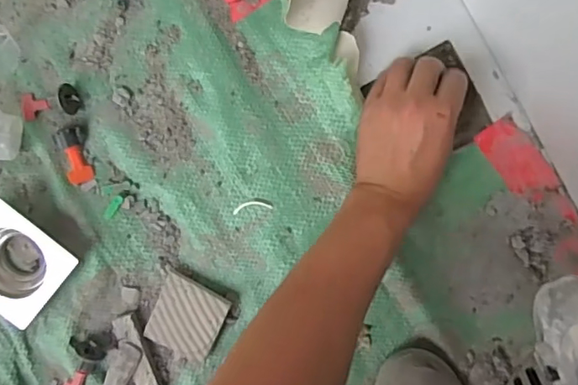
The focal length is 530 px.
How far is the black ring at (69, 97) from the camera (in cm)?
51.2
